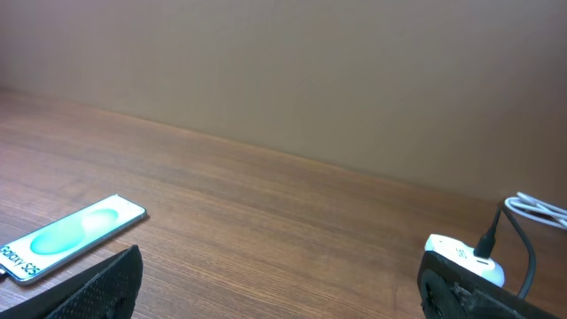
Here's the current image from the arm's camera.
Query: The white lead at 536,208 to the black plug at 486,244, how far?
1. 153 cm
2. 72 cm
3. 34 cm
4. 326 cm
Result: 3
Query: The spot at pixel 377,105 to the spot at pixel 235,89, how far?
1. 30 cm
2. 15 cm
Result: 1
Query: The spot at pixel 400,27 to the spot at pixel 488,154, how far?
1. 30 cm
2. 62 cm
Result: 1
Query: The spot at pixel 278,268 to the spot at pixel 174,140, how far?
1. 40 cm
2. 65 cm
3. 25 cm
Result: 1
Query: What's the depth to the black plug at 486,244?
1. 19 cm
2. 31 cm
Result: 2
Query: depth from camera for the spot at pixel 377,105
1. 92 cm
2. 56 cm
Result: 2
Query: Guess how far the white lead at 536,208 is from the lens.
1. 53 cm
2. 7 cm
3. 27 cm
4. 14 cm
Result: 1
